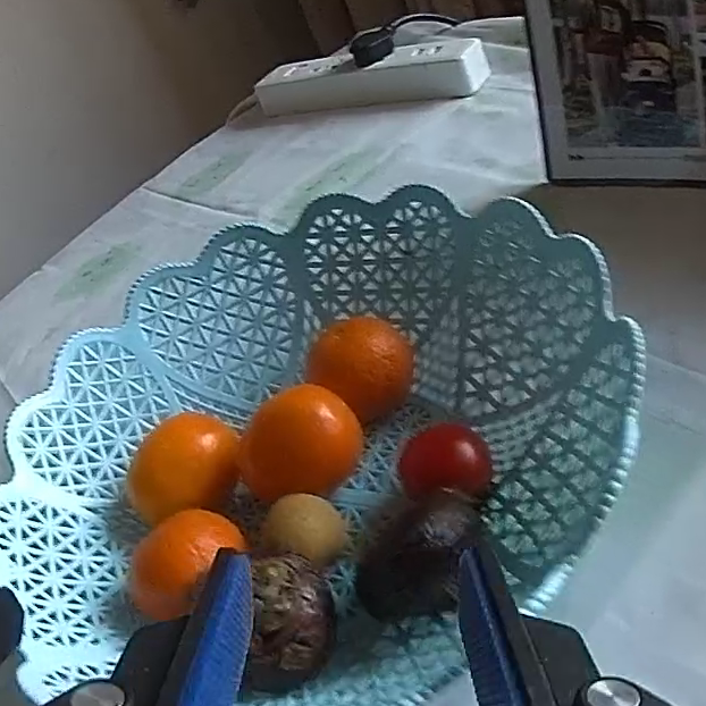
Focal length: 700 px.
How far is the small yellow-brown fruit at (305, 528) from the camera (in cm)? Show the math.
Actual size ≈ 2.6 cm
Edge pixels: (263, 516), (347, 540)
Apparent size = √((347 − 263)² + (540 − 516)²) = 87 px
Distance from the camera = focal length × actual size / apparent size = 700 × 2.6 / 87 = 20.9 cm
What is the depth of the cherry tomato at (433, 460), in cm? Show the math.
Actual size ≈ 2.8 cm
Edge pixels: (399, 460), (492, 461)
Apparent size = √((492 − 399)² + (461 − 460)²) = 93 px
Distance from the camera = focal length × actual size / apparent size = 700 × 2.8 / 93 = 21.1 cm
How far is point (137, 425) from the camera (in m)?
0.269
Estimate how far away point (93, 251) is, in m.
0.466
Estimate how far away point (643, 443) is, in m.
0.212
